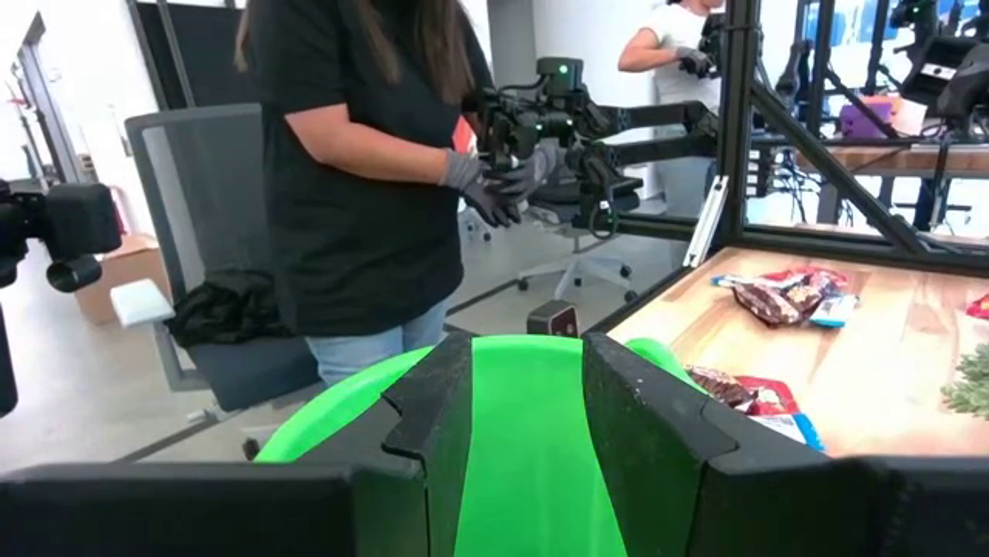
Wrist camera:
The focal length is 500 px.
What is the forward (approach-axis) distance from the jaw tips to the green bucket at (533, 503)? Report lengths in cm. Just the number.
9.4
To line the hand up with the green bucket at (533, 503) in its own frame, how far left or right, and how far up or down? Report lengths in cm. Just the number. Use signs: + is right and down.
[1.0, 13.5]
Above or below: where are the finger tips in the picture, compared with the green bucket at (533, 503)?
above
